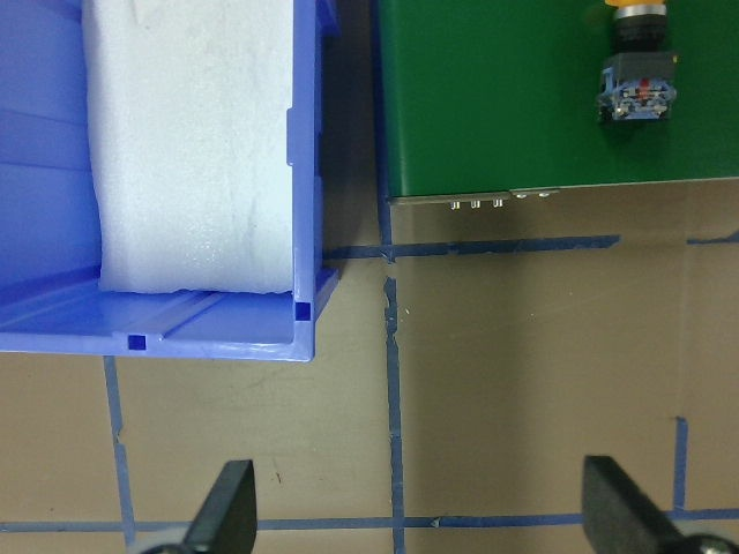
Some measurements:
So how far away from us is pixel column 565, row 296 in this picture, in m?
0.432 m

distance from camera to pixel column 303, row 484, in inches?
18.3 in

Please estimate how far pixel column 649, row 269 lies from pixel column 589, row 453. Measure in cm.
16.1 cm

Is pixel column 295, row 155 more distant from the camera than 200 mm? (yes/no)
yes

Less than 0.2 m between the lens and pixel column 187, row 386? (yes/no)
no

